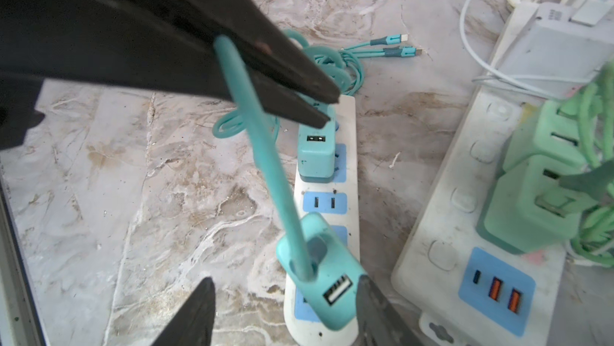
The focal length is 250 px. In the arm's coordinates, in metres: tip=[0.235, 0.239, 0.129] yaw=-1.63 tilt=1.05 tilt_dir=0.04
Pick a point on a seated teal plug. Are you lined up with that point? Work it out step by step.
Seated teal plug: at (316, 156)
Going straight down, the gripper lands at: (307, 304)
Offset right in the image ≈ 0.012 m
Offset up in the image ≈ 0.078 m
Image right, in the arm's axes = (cos(yaw), sin(yaw)) = (cos(-1.63), sin(-1.63)) = (-0.059, -0.998)
Image up, in the arm's axes = (-sin(yaw), cos(yaw)) = (0.998, -0.059)
Move = offset right * image right + offset up * image up = 0.012 * (-0.059, -0.998) + 0.078 * (0.998, -0.059) = (0.077, -0.017) m
New position = tip + move = (0.235, 0.239) + (0.077, -0.017) = (0.312, 0.222) m
Length of the move = sqrt(0.077^2 + (-0.017)^2) = 0.079 m
Lined up (within 0.02 m)? 0.079 >= 0.02, so no
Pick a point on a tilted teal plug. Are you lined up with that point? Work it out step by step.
Tilted teal plug: at (340, 272)
Going straight down, the gripper lands at: (307, 304)
Offset right in the image ≈ 0.021 m
Offset up in the image ≈ 0.006 m
Image right, in the arm's axes = (cos(yaw), sin(yaw)) = (cos(-1.63), sin(-1.63)) = (-0.059, -0.998)
Image up, in the arm's axes = (-sin(yaw), cos(yaw)) = (0.998, -0.059)
Move = offset right * image right + offset up * image up = 0.021 * (-0.059, -0.998) + 0.006 * (0.998, -0.059) = (0.005, -0.021) m
New position = tip + move = (0.235, 0.239) + (0.005, -0.021) = (0.240, 0.218) m
Length of the move = sqrt(0.005^2 + (-0.021)^2) = 0.022 m
Lined up (within 0.02 m)? 0.022 >= 0.02, so no
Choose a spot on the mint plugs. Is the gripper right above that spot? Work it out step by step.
Mint plugs: at (529, 211)
Going straight down, the gripper lands at: (307, 304)
Offset right in the image ≈ 0.119 m
Offset up in the image ≈ 0.036 m
Image right, in the arm's axes = (cos(yaw), sin(yaw)) = (cos(-1.63), sin(-1.63)) = (-0.059, -0.998)
Image up, in the arm's axes = (-sin(yaw), cos(yaw)) = (0.998, -0.059)
Move = offset right * image right + offset up * image up = 0.119 * (-0.059, -0.998) + 0.036 * (0.998, -0.059) = (0.029, -0.121) m
New position = tip + move = (0.235, 0.239) + (0.029, -0.121) = (0.264, 0.118) m
Length of the move = sqrt(0.029^2 + (-0.121)^2) = 0.124 m
Lined up (within 0.02 m)? 0.124 >= 0.02, so no
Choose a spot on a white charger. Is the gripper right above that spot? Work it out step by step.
White charger: at (557, 47)
Going straight down, the gripper lands at: (307, 304)
Offset right in the image ≈ 0.187 m
Offset up in the image ≈ 0.144 m
Image right, in the arm's axes = (cos(yaw), sin(yaw)) = (cos(-1.63), sin(-1.63)) = (-0.059, -0.998)
Image up, in the arm's axes = (-sin(yaw), cos(yaw)) = (0.998, -0.059)
Move = offset right * image right + offset up * image up = 0.187 * (-0.059, -0.998) + 0.144 * (0.998, -0.059) = (0.133, -0.195) m
New position = tip + move = (0.235, 0.239) + (0.133, -0.195) = (0.368, 0.044) m
Length of the move = sqrt(0.133^2 + (-0.195)^2) = 0.236 m
Lined up (within 0.02 m)? 0.236 >= 0.02, so no
